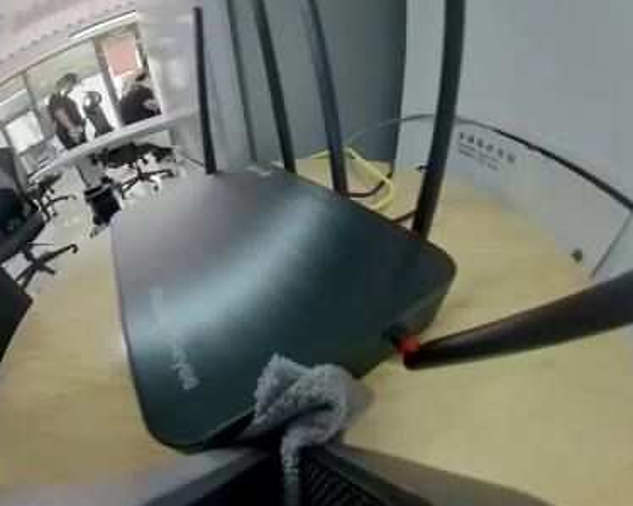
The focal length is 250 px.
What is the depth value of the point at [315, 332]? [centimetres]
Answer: 10.1 cm.
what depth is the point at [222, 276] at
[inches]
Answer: 5.1 in.
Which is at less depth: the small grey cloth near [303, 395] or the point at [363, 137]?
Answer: The small grey cloth near [303, 395].
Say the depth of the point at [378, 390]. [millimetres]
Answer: 121 mm.
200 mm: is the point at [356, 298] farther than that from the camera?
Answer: No.
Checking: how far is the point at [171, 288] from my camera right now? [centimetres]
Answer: 12.3 cm.
